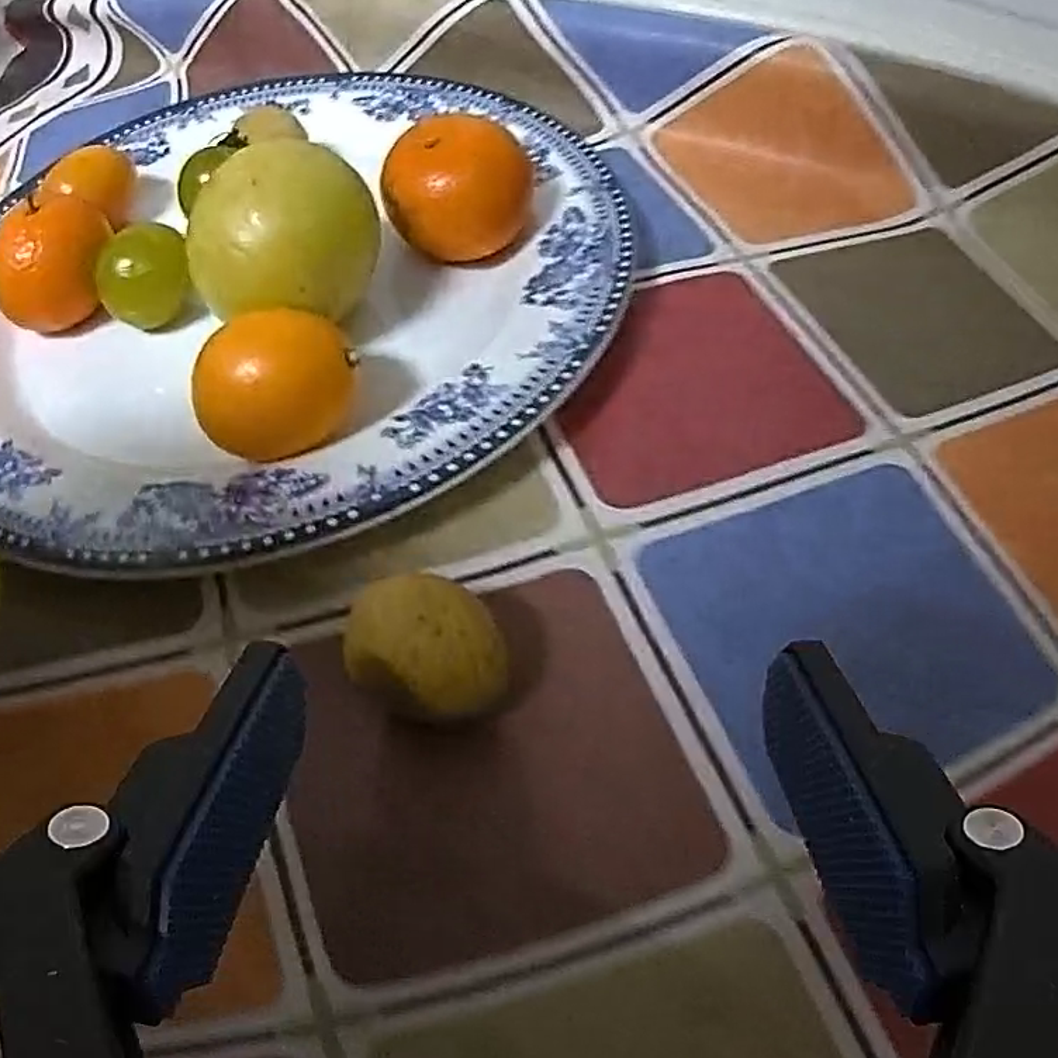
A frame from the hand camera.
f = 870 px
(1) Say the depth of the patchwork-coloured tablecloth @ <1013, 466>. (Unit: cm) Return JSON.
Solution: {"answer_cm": 18.4}
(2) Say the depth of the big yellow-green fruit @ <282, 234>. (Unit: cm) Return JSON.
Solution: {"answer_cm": 18.8}
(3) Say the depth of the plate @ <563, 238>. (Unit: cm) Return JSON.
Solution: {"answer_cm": 23.0}
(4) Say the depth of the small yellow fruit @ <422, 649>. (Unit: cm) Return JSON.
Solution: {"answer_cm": 13.6}
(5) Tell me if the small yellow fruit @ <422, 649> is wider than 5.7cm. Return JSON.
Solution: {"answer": false}
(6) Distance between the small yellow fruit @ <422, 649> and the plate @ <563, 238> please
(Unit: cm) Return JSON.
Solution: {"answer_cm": 13.0}
